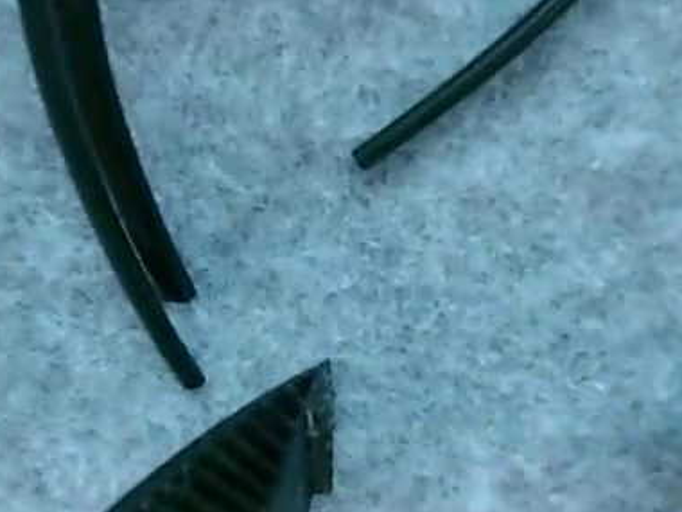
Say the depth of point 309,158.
Somewhere near 11.5 centimeters.
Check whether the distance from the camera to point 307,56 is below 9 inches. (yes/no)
Yes.
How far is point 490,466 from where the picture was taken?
Roughly 11.9 centimeters from the viewpoint.
